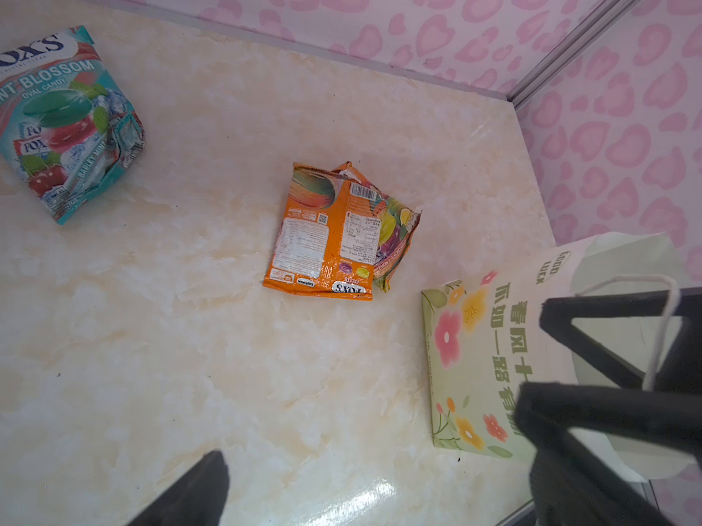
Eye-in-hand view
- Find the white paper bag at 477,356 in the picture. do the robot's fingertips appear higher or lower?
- The robot's fingertips are lower in the picture.
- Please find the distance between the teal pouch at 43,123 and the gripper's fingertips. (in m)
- 0.417 m.
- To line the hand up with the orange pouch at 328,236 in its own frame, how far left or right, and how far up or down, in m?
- The in-plane displacement from the gripper axis to the orange pouch at 328,236 amounts to 0.056 m left and 0.041 m down.
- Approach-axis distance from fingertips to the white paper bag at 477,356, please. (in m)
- About 0.201 m along the axis.
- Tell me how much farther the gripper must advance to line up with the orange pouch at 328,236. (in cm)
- That'd be 32.2 cm.
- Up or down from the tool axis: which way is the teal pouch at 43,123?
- To aim directly at the teal pouch at 43,123, the end effector must shift, in its own frame, up.
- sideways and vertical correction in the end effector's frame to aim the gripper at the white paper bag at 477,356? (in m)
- Move the gripper 0.105 m right and 0.121 m down.
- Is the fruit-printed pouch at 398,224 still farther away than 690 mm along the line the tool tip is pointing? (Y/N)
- N.
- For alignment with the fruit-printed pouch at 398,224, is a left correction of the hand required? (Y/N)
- N.
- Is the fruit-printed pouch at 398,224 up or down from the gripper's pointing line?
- The gripper should go down.
